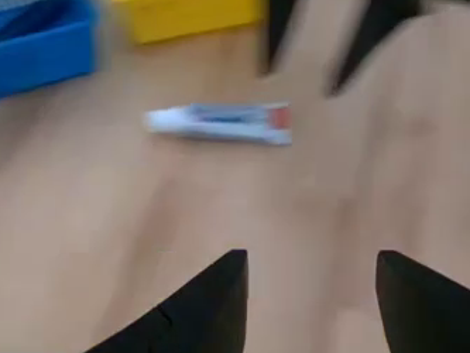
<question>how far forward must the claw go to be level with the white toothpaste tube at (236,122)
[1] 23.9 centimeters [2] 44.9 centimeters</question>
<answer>[1] 23.9 centimeters</answer>
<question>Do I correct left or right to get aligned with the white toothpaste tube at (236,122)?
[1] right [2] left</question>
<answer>[2] left</answer>
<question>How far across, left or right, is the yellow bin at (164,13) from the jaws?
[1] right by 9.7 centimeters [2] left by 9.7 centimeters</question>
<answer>[2] left by 9.7 centimeters</answer>
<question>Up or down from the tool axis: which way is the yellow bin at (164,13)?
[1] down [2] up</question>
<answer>[2] up</answer>
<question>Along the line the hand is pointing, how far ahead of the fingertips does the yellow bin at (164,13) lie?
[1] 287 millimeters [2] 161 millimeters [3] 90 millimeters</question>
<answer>[1] 287 millimeters</answer>
